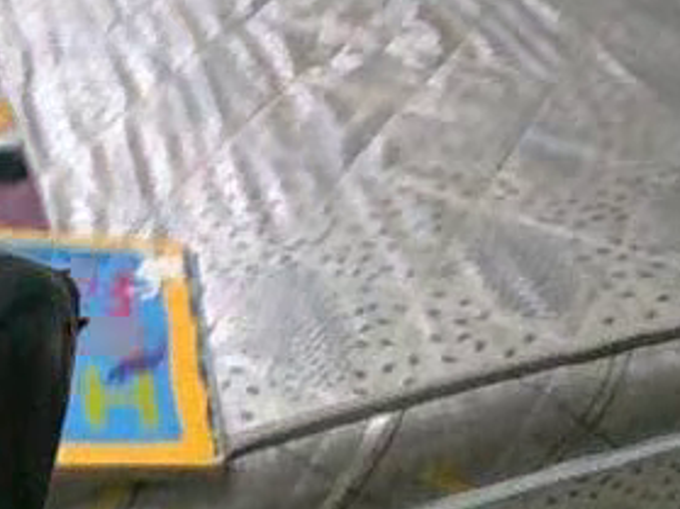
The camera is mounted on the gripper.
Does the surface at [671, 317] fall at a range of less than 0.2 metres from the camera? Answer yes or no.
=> No.
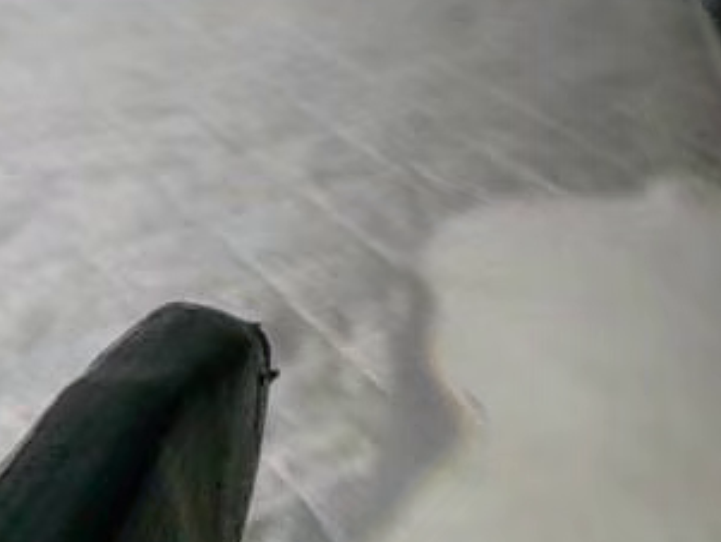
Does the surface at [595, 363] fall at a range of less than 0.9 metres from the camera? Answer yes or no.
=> Yes.
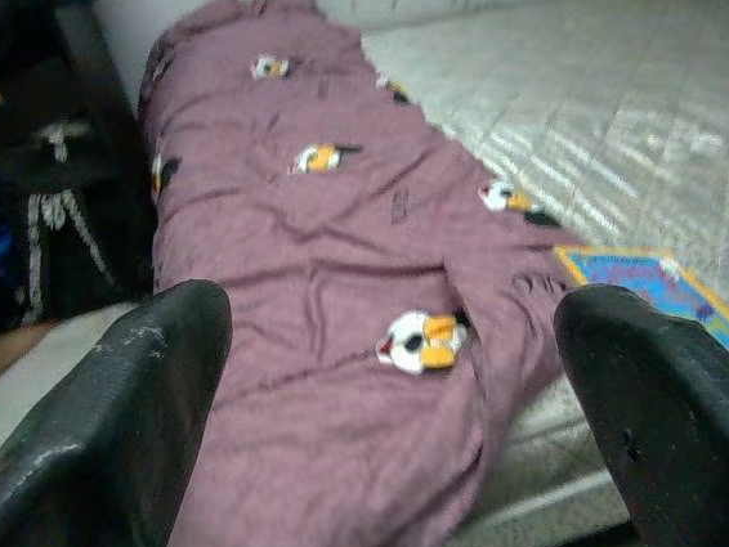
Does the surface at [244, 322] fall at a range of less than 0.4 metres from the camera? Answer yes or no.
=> No.
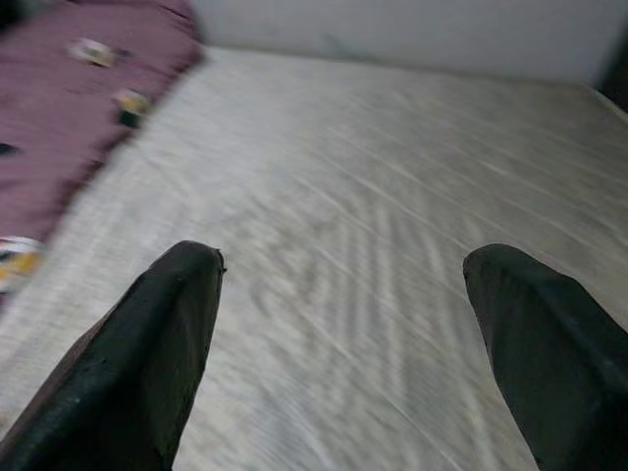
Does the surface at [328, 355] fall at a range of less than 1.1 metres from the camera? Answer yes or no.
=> Yes.
